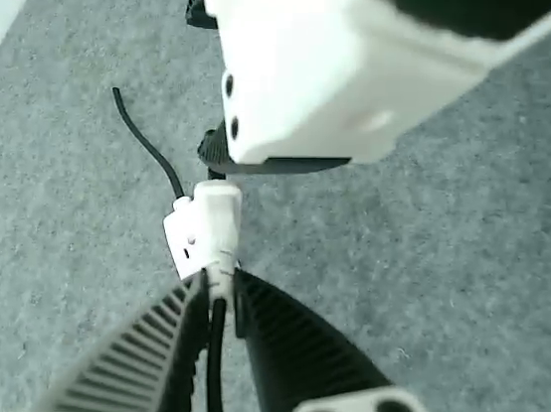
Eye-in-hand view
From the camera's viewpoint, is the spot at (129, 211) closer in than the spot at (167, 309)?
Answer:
Nope
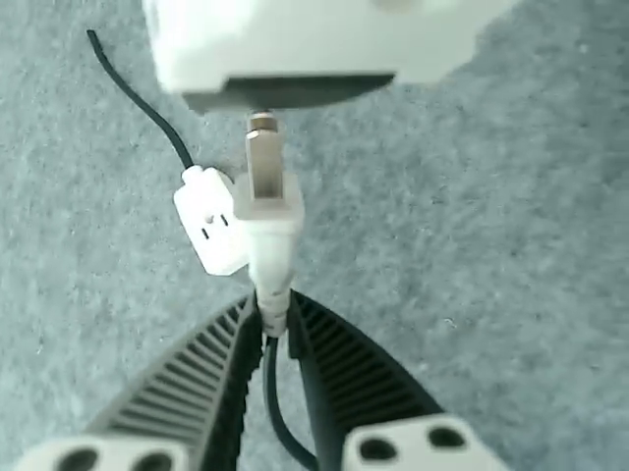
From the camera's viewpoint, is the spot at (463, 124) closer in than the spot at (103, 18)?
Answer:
Yep
